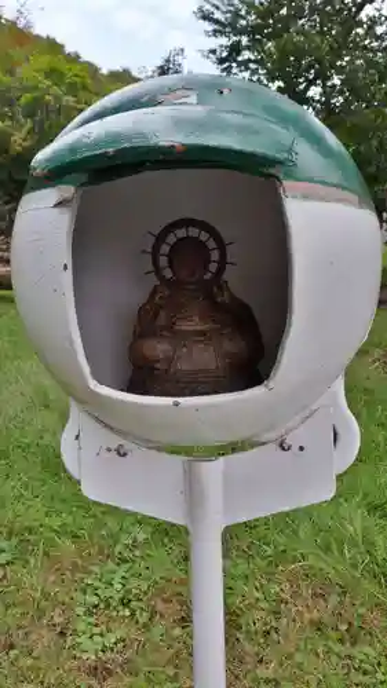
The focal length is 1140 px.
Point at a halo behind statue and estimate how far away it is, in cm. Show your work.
Pixel: (194, 235)
Edges: (152, 248), (226, 248)
Size in the image = 226 - 152 = 74 px
Physical size ~ 10.7 cm
Depth = focal length * physical size / size in the image = 1140 * 10.7 / 74 = 164.8 cm
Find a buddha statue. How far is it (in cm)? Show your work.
Pixel: (193, 321)
Edges: (187, 219), (197, 395)
Size in the image = sqrt((197 - 187)**2 + (395 - 219)**2) = 176 px
Physical size ~ 24.4 cm
Depth = focal length * physical size / size in the image = 1140 * 24.4 / 176 = 158.0 cm
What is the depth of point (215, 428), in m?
1.375
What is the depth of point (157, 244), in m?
1.628
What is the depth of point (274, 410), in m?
1.387
